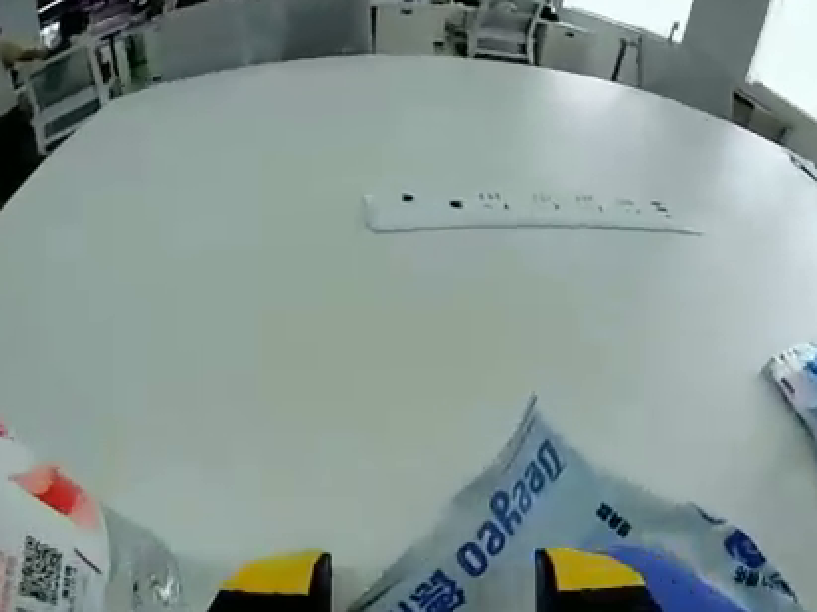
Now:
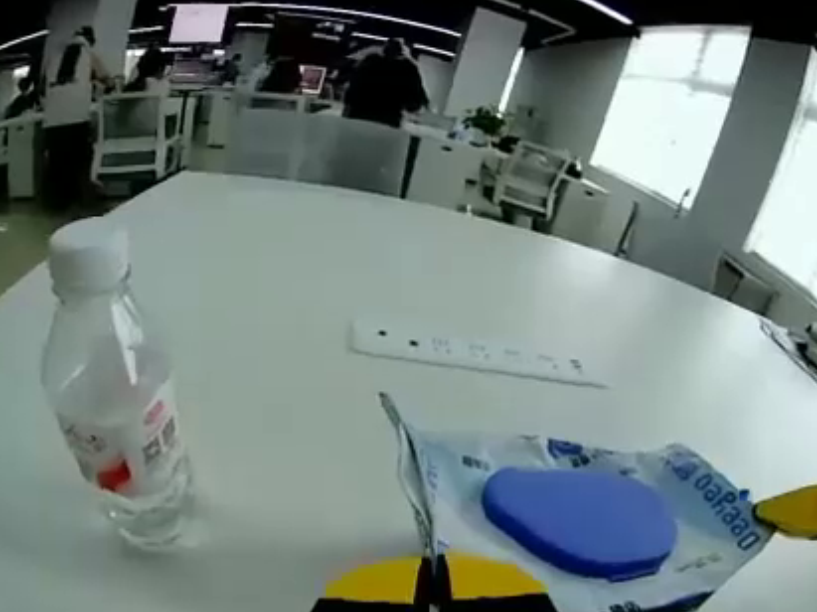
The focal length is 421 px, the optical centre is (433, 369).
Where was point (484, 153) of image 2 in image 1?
[447, 10]
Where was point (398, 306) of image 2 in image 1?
[413, 168]
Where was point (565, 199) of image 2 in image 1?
[545, 43]
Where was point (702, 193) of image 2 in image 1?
[692, 27]
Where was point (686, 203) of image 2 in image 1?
[676, 37]
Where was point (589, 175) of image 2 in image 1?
[566, 17]
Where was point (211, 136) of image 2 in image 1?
[152, 70]
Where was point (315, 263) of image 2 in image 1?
[291, 136]
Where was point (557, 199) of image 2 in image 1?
[537, 44]
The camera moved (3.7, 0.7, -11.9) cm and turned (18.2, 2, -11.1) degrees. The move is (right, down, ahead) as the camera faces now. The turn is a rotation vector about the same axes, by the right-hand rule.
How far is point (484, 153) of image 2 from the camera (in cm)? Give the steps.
In image 1: (447, 10)
Lens distortion: too large to triangulate
Depth by eye: about 285.3 cm
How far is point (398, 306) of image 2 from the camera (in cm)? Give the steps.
In image 1: (413, 168)
Lens distortion: too large to triangulate
Depth by eye: about 47.3 cm
